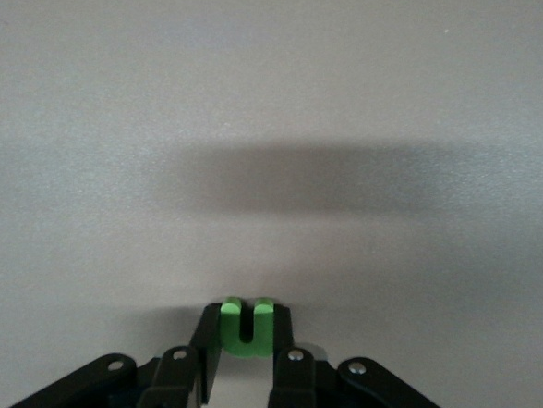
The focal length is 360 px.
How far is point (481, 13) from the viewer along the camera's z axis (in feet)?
0.49

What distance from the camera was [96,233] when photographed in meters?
0.15

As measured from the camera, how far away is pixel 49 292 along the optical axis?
0.16 meters

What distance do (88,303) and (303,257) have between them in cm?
9.7

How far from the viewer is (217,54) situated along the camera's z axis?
14.9 cm

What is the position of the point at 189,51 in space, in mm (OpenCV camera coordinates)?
(-34, -64, 148)

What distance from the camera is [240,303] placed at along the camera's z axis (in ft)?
0.52

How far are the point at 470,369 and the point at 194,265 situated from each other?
5.29 inches

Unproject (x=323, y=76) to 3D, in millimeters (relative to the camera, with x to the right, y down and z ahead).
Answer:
(22, -54, 151)

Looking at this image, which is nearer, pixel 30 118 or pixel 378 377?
pixel 378 377

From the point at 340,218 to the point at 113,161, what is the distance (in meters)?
0.10

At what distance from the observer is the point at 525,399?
0.541 feet

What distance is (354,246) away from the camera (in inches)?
6.19

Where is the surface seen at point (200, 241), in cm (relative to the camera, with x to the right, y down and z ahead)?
(-3.1, 1.6, 15.6)

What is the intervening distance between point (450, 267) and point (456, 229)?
0.02m

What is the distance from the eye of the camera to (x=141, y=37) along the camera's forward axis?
0.15 meters

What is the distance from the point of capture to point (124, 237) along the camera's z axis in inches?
6.09

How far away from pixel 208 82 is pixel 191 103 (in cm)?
1.1

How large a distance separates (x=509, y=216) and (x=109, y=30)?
18.9 cm

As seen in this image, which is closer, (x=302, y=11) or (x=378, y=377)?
(x=378, y=377)
